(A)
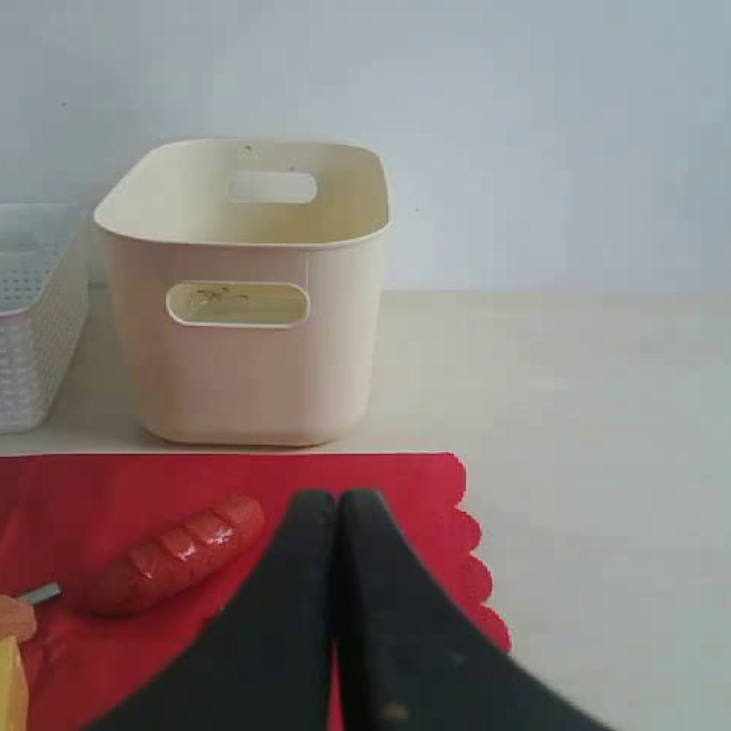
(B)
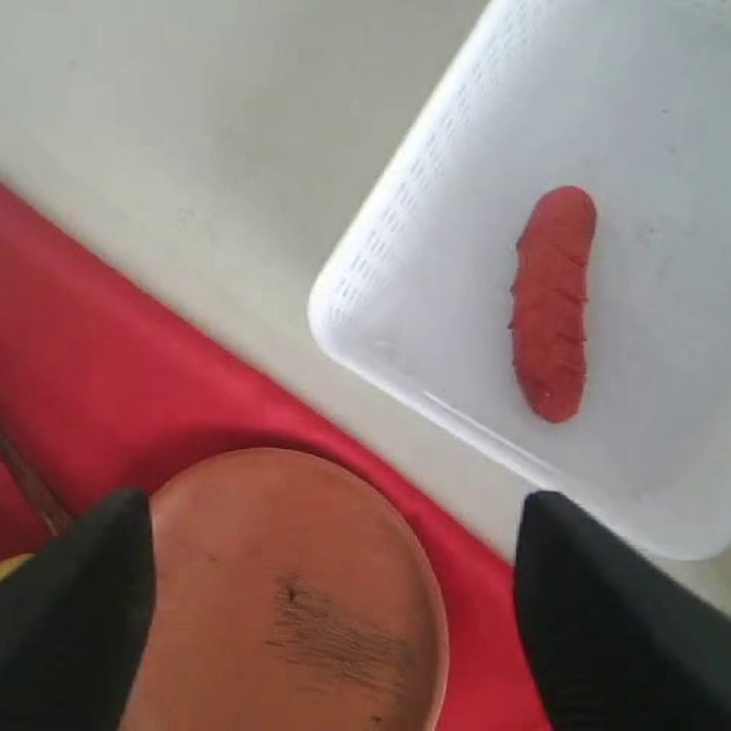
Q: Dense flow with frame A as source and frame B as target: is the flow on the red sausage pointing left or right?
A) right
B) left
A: A)
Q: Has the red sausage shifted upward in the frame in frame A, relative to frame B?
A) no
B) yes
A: A)
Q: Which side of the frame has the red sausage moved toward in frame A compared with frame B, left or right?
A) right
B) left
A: B)
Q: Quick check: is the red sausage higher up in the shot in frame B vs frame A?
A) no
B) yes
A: B)
